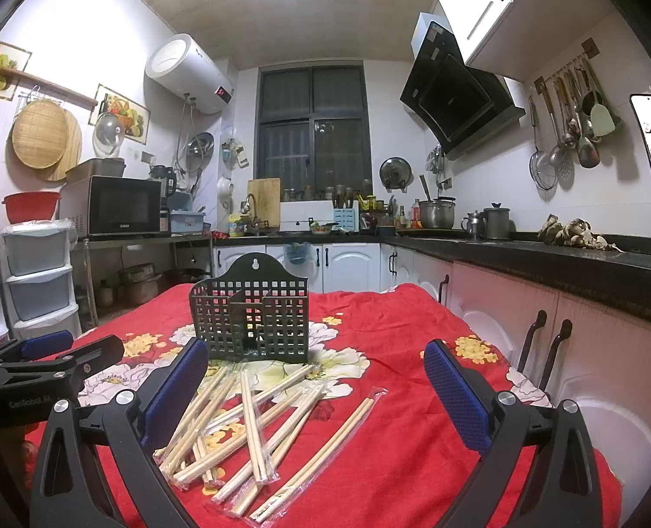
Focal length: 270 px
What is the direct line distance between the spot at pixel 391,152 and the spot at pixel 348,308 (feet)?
6.9 feet
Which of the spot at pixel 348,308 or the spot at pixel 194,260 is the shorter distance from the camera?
The spot at pixel 348,308
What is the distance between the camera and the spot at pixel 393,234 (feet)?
6.8 feet
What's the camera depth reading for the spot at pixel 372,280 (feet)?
6.1 feet
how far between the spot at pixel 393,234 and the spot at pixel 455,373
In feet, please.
6.8 feet
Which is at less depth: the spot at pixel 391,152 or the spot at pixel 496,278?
The spot at pixel 496,278
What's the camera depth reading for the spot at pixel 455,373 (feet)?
0.3 feet
